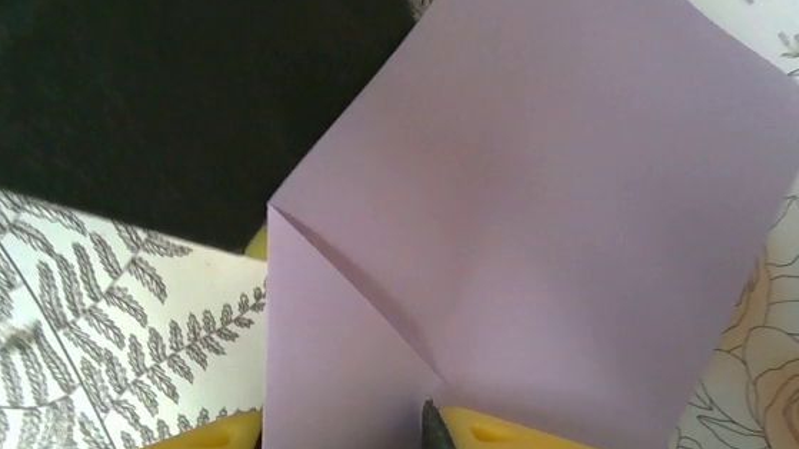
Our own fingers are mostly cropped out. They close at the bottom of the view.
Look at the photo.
the paper at (549,205) depth value: 11.7 centimeters
shift to point the jaws at the paper at (549,205): Right by 4.2 centimeters / up by 2.6 centimeters
